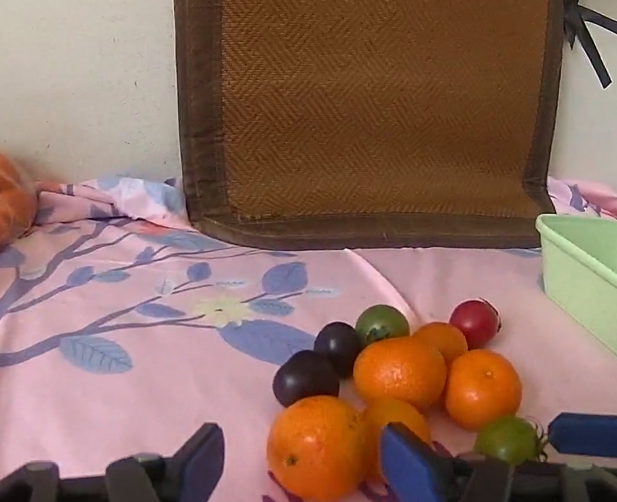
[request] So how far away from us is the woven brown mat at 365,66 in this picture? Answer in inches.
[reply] 16.0 in.
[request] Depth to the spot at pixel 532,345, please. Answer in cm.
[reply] 27.6 cm.
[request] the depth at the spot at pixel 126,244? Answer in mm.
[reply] 340 mm.
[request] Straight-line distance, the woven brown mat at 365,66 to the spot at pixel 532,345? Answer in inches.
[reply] 10.6 in.
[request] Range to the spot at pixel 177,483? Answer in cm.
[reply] 9.0 cm.
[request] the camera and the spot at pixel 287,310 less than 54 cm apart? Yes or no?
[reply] Yes.
